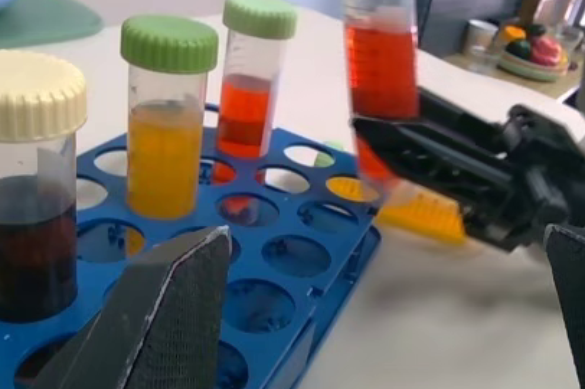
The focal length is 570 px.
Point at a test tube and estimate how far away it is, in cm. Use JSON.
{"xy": [12, 105], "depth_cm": 13.2}
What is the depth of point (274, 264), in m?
0.228
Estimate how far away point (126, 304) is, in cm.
6.9
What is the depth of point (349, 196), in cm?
27.5
